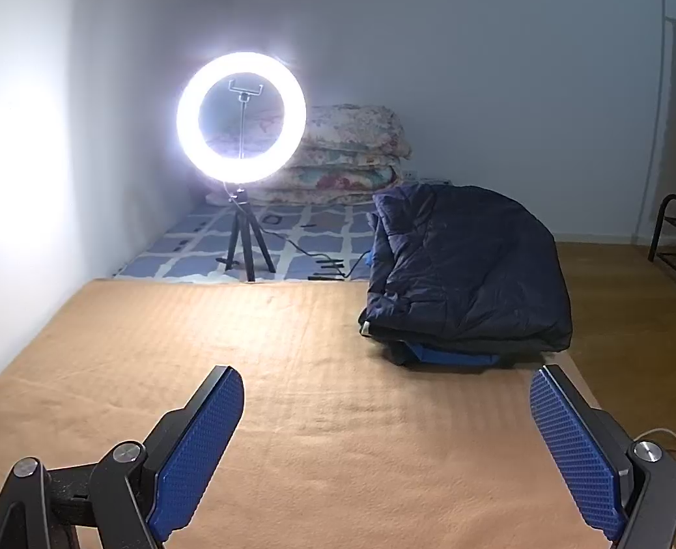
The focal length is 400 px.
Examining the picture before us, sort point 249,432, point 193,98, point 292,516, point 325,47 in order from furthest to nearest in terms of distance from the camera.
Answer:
point 325,47, point 193,98, point 249,432, point 292,516

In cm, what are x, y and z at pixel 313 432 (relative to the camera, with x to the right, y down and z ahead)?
(-3.4, 19.8, 47.6)

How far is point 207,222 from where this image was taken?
128.0 cm

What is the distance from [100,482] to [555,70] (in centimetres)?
198.8

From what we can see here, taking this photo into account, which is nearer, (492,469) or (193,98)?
(492,469)

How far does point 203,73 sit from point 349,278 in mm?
540

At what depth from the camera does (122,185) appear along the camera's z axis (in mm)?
954

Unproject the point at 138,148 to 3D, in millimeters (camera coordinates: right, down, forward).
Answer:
(-582, -350, 1004)

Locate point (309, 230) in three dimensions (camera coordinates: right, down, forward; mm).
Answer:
(-85, -131, 1185)

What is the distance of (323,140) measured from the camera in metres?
1.260

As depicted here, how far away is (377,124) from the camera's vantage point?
1.253 meters

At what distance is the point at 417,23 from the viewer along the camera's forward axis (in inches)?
56.68

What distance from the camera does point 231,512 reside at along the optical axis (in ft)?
1.197

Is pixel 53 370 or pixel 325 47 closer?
pixel 53 370

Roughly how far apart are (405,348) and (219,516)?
0.353 meters

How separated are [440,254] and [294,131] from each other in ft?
1.292

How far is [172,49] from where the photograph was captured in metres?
1.086

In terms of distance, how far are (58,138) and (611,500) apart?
98.3 centimetres

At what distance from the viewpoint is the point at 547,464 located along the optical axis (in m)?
0.403

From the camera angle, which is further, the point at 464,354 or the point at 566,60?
the point at 566,60

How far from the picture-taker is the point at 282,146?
76.0 cm

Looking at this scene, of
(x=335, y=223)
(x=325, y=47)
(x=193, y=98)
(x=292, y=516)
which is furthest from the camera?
(x=325, y=47)

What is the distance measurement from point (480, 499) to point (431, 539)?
7.9cm
